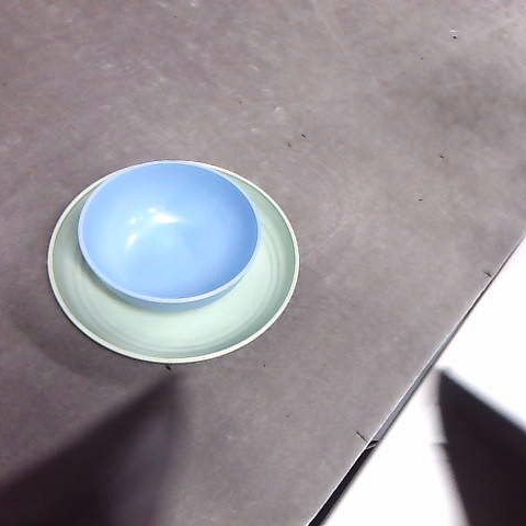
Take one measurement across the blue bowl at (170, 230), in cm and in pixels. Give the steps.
Real size ≈ 13.8 cm
Edge pixels: (78, 232), (260, 232)
Size in pixels = 260 − 78 = 182 px
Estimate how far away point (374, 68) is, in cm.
65.2
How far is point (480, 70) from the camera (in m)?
0.70
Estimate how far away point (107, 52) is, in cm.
56.3
